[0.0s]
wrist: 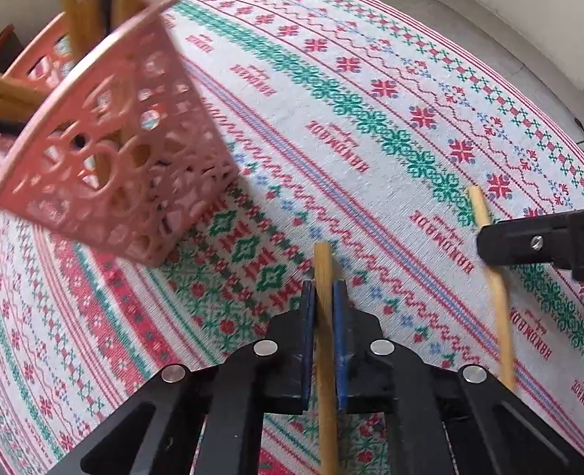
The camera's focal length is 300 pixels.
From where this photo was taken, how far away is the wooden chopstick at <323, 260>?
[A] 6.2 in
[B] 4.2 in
[B] 4.2 in
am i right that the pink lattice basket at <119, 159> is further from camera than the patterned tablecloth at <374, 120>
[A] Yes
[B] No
[B] No
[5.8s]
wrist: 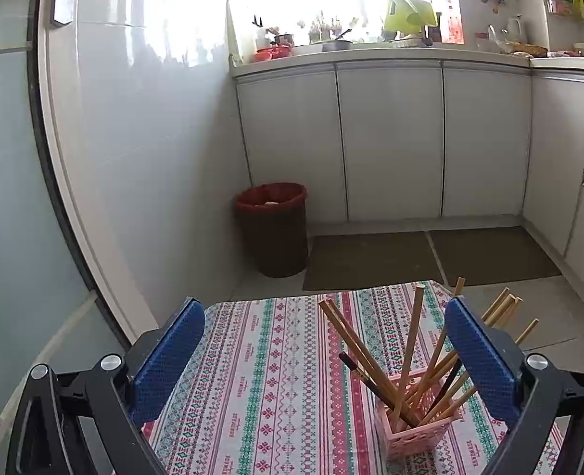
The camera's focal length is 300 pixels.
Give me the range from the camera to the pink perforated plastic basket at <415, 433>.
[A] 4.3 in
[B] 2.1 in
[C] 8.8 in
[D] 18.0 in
[C] 8.8 in
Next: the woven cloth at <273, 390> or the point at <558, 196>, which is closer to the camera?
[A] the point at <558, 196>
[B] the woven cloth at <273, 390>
[B] the woven cloth at <273, 390>
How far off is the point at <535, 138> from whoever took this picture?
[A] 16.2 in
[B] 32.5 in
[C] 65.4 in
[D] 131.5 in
[B] 32.5 in
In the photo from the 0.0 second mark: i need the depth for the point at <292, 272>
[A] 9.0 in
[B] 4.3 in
[B] 4.3 in
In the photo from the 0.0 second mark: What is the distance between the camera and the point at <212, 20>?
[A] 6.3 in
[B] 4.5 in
[A] 6.3 in
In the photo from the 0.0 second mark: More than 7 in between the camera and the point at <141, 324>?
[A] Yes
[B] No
[B] No
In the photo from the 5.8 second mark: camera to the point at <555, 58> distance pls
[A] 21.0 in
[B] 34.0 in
[A] 21.0 in
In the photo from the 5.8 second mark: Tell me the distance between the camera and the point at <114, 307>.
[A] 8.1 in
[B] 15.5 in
[B] 15.5 in
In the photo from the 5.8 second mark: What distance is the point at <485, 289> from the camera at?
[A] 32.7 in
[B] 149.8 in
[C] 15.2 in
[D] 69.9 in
[A] 32.7 in
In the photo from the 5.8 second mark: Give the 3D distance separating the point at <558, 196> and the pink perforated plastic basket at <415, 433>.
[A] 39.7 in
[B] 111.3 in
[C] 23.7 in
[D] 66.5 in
[A] 39.7 in
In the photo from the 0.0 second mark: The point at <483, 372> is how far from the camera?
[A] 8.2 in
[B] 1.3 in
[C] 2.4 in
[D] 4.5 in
[C] 2.4 in
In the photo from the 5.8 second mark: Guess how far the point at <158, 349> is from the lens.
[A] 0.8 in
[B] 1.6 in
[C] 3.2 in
[C] 3.2 in
